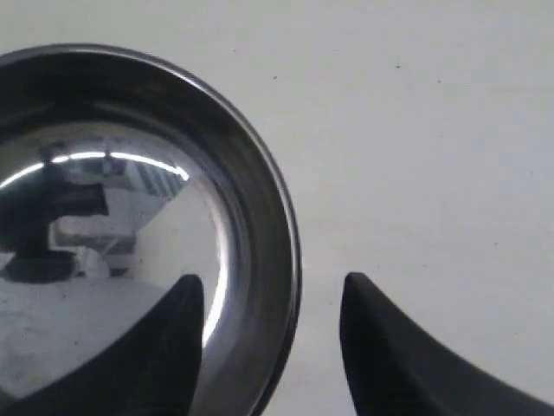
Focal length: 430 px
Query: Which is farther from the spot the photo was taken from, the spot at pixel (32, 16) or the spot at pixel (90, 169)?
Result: the spot at pixel (32, 16)
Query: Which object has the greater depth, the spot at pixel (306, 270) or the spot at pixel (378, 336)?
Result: the spot at pixel (306, 270)
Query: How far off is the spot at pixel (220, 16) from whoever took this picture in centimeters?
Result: 21.0 centimeters
